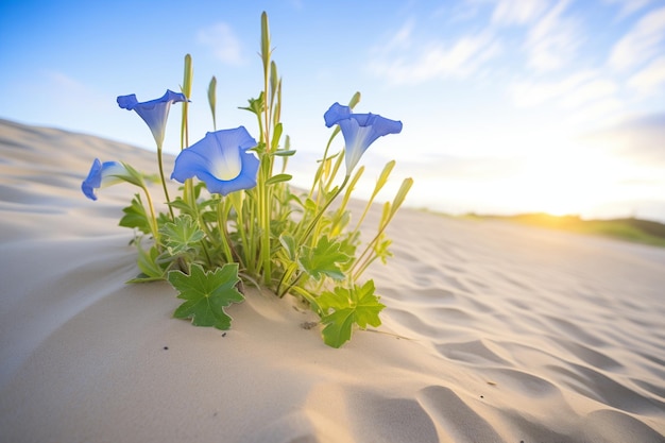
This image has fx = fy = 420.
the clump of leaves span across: 28.5 centimeters
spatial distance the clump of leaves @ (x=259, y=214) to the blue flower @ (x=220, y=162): 8.3 centimeters
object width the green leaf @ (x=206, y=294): 5.2 centimeters
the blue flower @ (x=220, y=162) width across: 6.2 centimeters
